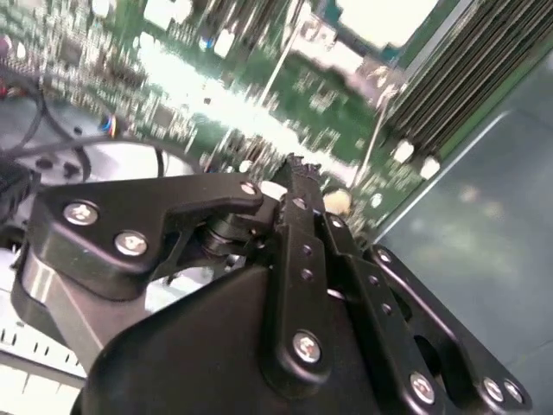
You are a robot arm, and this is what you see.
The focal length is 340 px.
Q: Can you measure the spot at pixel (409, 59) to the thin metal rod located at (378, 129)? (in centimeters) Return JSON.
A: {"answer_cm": 4.2}
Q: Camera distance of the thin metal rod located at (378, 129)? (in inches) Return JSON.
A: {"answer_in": 8.1}
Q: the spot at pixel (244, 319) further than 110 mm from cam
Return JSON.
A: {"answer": false}
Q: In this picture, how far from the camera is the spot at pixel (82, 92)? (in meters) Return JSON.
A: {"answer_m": 0.201}
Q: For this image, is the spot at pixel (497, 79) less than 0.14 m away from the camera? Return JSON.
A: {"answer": false}
